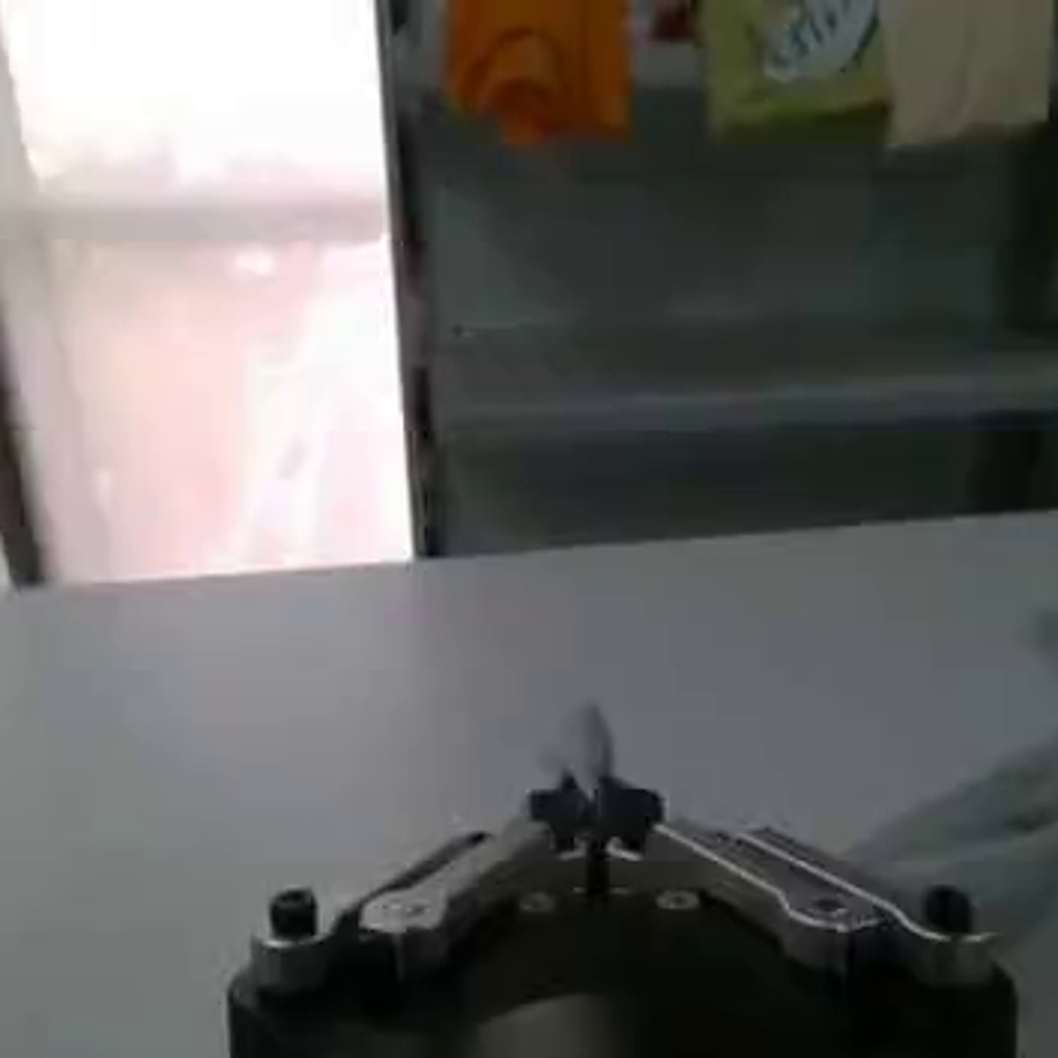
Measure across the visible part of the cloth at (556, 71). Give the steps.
Physical size ≈ 18.0 cm
Opposite edges: (446, 71), (629, 71)
Apparent size = 629 − 446 = 183 px
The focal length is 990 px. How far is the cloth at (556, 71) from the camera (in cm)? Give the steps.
Distance from the camera = focal length × physical size / apparent size = 990 × 18.0 / 183 = 97.4 cm
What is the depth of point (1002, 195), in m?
1.46
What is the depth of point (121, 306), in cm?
157.0
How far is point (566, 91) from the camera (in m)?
0.96
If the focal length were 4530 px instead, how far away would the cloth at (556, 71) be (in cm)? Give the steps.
Distance from the camera = focal length × physical size / apparent size = 4530 × 18.0 / 183 = 445.6 cm
